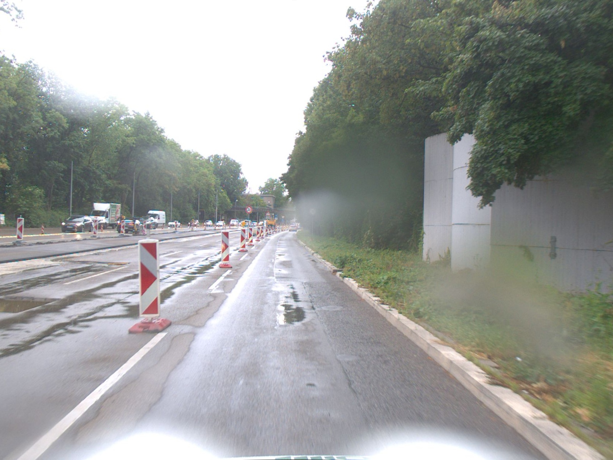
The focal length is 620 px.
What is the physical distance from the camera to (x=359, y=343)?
27.8 ft

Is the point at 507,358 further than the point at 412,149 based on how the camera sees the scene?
No

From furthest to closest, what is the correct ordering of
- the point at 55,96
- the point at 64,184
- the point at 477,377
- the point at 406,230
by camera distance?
the point at 64,184
the point at 55,96
the point at 406,230
the point at 477,377

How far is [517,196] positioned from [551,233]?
113 centimetres

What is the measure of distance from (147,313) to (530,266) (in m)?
9.36

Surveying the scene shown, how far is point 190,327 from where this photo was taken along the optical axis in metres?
9.24

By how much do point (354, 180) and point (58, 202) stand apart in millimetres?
44337

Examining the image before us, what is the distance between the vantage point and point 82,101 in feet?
211

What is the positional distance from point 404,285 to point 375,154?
691 inches

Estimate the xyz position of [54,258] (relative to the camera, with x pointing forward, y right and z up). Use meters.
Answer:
(24.05, -9.87, -1.07)

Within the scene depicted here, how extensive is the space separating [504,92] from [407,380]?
641cm

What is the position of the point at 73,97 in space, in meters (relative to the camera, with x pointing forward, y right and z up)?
(64.66, -24.60, 13.27)

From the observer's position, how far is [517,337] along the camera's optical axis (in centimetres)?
732

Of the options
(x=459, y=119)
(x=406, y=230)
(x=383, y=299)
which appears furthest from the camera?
(x=406, y=230)

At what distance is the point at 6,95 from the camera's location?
155 feet

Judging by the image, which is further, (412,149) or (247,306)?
(412,149)

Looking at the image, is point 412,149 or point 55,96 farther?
point 55,96

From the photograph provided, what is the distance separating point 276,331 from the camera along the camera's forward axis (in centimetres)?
910

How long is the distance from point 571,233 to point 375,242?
18518mm

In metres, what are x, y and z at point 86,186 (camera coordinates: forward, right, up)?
(72.05, -25.84, 4.81)

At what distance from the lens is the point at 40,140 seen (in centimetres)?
6218

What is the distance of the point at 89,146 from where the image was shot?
71974 mm

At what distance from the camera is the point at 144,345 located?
8370 mm
